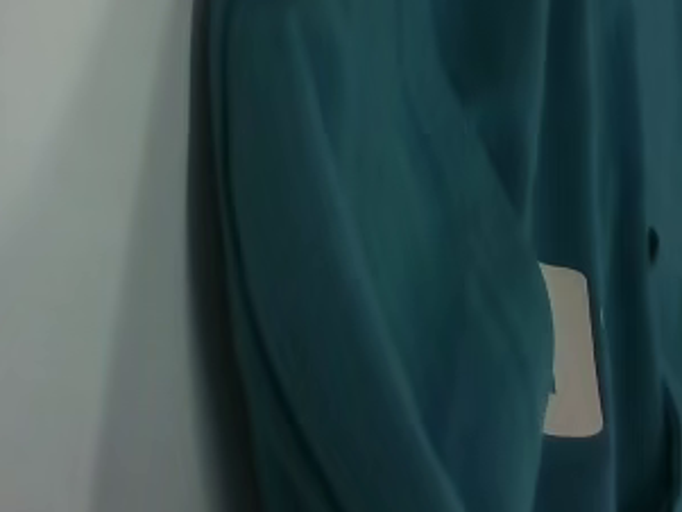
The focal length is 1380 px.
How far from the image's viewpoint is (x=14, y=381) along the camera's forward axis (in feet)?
0.601

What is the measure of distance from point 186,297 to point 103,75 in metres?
0.039

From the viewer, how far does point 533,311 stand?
318 millimetres

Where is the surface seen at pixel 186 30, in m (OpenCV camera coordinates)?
(-0.027, -0.039, 0.240)

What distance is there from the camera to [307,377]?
9.06 inches

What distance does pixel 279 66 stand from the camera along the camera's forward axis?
23.3 centimetres

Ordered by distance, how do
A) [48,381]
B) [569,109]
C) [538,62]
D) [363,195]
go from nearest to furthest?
1. [48,381]
2. [363,195]
3. [538,62]
4. [569,109]

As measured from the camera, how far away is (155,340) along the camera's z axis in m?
0.216

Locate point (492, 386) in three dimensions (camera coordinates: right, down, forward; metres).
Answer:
(0.033, 0.029, 0.303)

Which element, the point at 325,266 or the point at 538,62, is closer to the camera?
the point at 325,266

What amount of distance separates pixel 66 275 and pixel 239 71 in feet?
0.172

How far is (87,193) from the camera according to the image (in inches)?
8.05

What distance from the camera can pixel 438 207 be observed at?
1.043 feet

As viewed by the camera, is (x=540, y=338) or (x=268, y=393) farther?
(x=540, y=338)

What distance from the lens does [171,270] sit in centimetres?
22.4

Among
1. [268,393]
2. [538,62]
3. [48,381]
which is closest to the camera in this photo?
[48,381]

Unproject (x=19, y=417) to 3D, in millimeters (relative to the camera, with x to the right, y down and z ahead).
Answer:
(-43, 22, 183)

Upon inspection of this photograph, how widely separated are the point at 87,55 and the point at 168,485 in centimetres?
6.8

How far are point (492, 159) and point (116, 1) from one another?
13.7cm

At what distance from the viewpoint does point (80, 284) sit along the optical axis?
200 millimetres

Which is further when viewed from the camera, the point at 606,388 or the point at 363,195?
the point at 606,388

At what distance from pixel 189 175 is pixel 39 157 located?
0.041m

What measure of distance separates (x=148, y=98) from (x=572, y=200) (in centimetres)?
21.7
